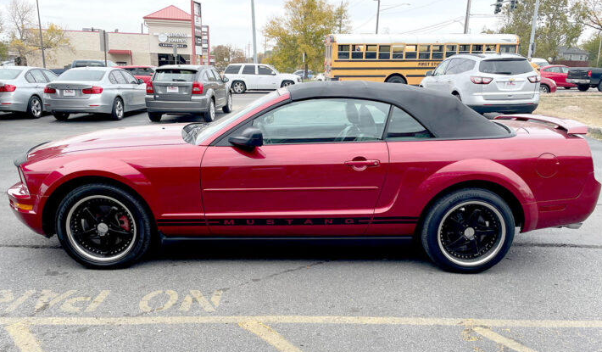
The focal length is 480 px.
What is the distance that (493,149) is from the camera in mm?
3707

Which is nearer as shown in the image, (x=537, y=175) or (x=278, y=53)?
(x=537, y=175)

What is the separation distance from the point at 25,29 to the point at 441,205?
209 feet

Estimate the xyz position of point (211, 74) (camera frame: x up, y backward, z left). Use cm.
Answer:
(308, -1459, 271)

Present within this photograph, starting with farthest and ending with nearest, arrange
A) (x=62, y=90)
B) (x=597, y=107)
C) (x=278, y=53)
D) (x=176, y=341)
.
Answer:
(x=278, y=53), (x=597, y=107), (x=62, y=90), (x=176, y=341)

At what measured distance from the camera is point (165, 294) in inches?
135

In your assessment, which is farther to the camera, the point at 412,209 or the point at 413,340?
the point at 412,209

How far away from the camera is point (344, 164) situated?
3.63 meters

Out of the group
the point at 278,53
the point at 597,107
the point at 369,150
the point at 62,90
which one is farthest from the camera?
the point at 278,53

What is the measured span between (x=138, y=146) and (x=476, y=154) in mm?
2643

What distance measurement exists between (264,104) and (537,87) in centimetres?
1024

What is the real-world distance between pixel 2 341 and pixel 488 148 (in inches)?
139

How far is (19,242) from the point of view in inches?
176

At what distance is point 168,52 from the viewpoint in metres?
56.2

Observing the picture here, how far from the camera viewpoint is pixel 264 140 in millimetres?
3759

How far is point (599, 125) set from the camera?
1181cm

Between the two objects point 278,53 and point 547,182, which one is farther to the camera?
point 278,53

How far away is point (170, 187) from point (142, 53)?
191 ft

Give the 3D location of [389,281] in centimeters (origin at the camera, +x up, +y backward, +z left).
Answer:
(-81, -368, -68)

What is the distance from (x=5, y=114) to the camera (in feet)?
50.6

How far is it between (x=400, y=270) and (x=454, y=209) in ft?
2.17

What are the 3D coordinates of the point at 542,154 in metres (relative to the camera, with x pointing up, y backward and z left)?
(0.16, -3.70, -1.87)

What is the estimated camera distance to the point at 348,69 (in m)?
23.8
